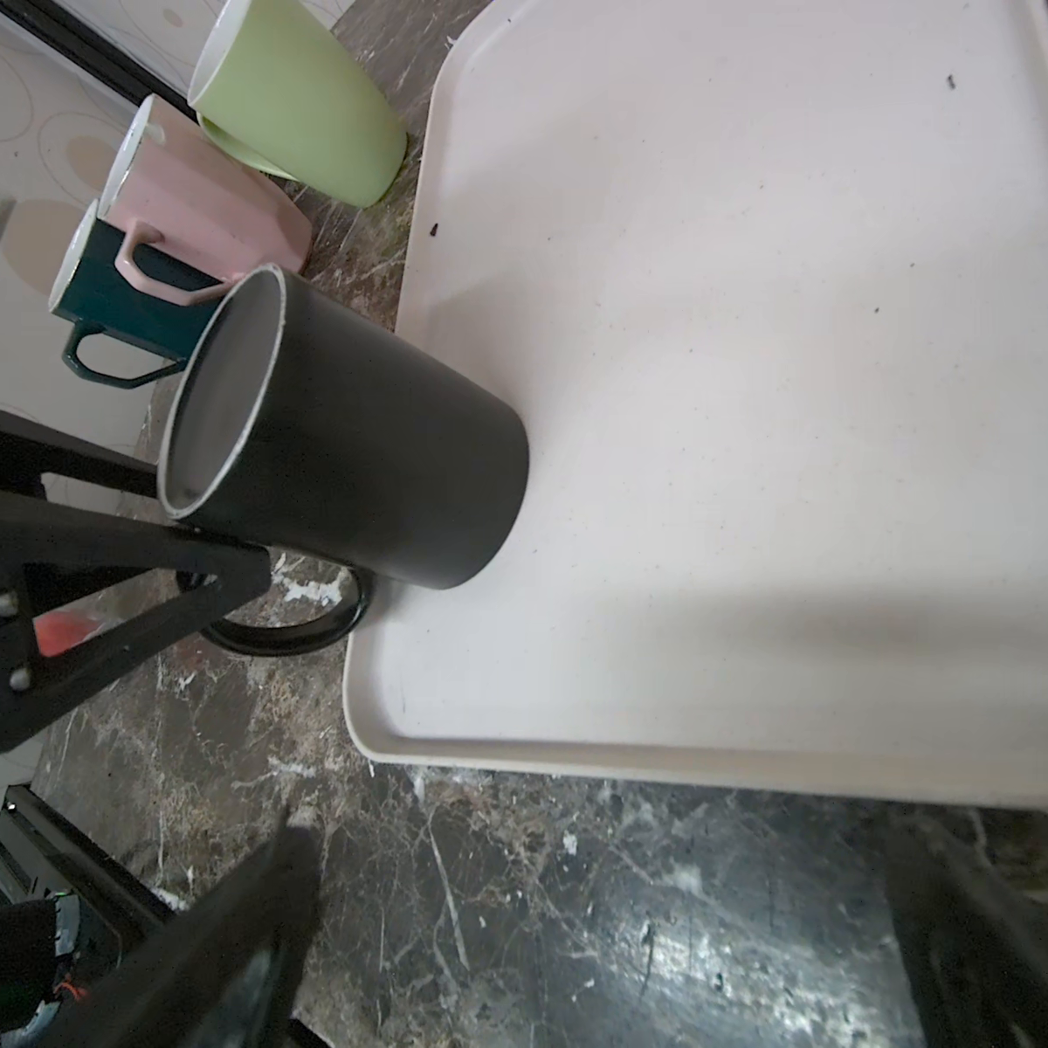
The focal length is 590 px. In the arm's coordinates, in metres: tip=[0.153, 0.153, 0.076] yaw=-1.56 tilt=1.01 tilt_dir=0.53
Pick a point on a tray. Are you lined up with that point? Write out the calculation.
Tray: pixel (850, 565)
Spot straight below the gripper: (776, 816)
Error right in the picture ≈ 0.027 m
Error up in the picture ≈ 0.056 m
Picture right, in the arm's axes = (cos(yaw), sin(yaw)) = (cos(-1.56), sin(-1.56)) = (0.011, -1.000)
Picture up, in the arm's axes = (-sin(yaw), cos(yaw)) = (1.000, 0.011)
Move = error right × picture right + error up × picture up = 0.027 × (0.011, -1.000) + 0.056 × (1.000, 0.011) = (0.056, -0.026) m
Target = tip + move = (0.153, 0.153) + (0.056, -0.026) = (0.209, 0.127) m
Length of the move = √(0.056² + (-0.026)²) = 0.062 m
Lined up (within 0.02 m)? 0.062 ≥ 0.02, so no
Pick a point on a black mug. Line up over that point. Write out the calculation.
Black mug: pixel (338, 449)
Spot straight below the gripper: (776, 816)
Error right in the picture ≈ -0.096 m
Error up in the picture ≈ 0.095 m
Picture right, in the arm's axes = (cos(yaw), sin(yaw)) = (cos(-1.56), sin(-1.56)) = (0.011, -1.000)
Picture up, in the arm's axes = (-sin(yaw), cos(yaw)) = (1.000, 0.011)
Move = error right × picture right + error up × picture up = -0.096 × (0.011, -1.000) + 0.095 × (1.000, 0.011) = (0.094, 0.097) m
Target = tip + move = (0.153, 0.153) + (0.094, 0.097) = (0.247, 0.250) m
Length of the move = √(0.094² + 0.097²) = 0.135 m
Lined up before the move (within 0.02 m)? 0.135 ≥ 0.02, so no
